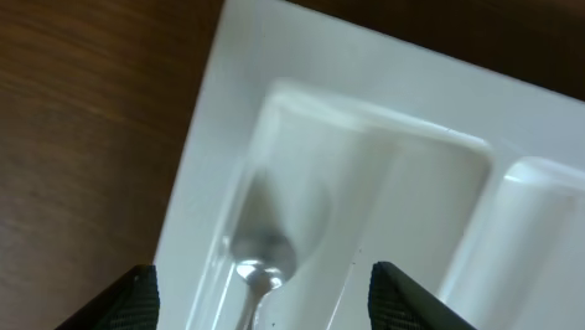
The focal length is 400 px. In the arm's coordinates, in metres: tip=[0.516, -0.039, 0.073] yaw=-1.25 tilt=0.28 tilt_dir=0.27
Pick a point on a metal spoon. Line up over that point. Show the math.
Metal spoon: pixel (263, 253)
Where the gripper would land: (261, 191)
Error right in the image ≈ 0.001 m
Error up in the image ≈ -0.029 m
Image right, in the arm's axes = (cos(yaw), sin(yaw)) = (cos(-1.25), sin(-1.25)) = (0.315, -0.949)
Image up, in the arm's axes = (-sin(yaw), cos(yaw)) = (0.949, 0.315)
Move = error right * image right + error up * image up = 0.001 * (0.315, -0.949) + (-0.029) * (0.949, 0.315) = (-0.027, -0.010) m
Goal = tip + move = (0.516, -0.039) + (-0.027, -0.010) = (0.489, -0.049) m
Distance to move = sqrt((-0.027)^2 + (-0.010)^2) = 0.029 m
Lined up before moving (within 0.02 m)? 0.029 >= 0.02, so no
